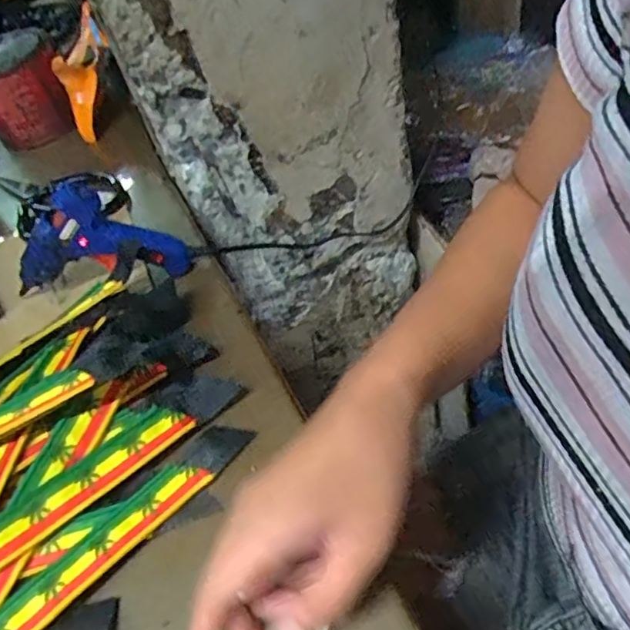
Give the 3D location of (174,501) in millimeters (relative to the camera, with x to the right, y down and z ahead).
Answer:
(-83, 110, 340)

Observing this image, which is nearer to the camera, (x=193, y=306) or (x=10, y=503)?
(x=10, y=503)

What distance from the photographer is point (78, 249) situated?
0.454m

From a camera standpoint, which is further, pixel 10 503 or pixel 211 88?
pixel 211 88

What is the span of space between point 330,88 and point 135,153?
33.0 centimetres

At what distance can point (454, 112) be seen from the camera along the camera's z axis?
29.58 inches

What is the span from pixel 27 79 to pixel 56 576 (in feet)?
1.705

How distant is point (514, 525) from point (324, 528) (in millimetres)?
248

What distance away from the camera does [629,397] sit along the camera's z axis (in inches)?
7.46

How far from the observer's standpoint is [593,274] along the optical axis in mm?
204

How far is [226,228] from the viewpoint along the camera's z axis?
60.1cm

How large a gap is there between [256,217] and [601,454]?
15.70 inches

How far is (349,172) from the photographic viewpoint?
21.32 inches

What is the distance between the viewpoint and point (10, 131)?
2.246 ft

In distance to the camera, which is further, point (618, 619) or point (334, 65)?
point (334, 65)

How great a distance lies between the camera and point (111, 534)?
1.085 ft

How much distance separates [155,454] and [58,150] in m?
0.494

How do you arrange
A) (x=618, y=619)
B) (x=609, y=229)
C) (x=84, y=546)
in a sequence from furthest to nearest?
(x=84, y=546) → (x=618, y=619) → (x=609, y=229)

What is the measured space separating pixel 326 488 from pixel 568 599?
257 mm

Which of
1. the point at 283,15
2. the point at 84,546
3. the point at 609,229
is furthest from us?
the point at 283,15

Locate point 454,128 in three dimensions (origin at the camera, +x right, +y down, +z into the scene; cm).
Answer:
(17.3, -23.0, 74.4)

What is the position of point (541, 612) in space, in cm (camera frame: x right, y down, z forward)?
(15.9, 20.9, 40.6)

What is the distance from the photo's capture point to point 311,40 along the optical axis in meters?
0.451
